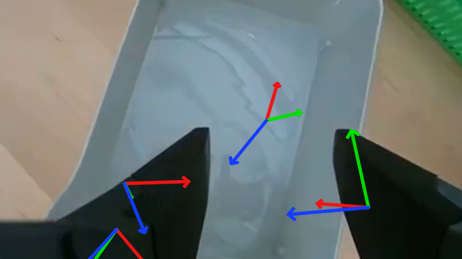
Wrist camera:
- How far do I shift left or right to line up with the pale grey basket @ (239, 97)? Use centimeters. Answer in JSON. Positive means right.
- {"right_cm": -1.0}
